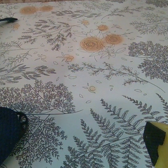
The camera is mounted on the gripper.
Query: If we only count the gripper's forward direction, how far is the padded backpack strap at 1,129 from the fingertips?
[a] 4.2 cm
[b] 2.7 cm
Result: [a] 4.2 cm
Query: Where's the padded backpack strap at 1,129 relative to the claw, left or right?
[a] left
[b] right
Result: [a] left
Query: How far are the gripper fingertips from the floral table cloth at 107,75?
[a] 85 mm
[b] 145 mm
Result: [b] 145 mm
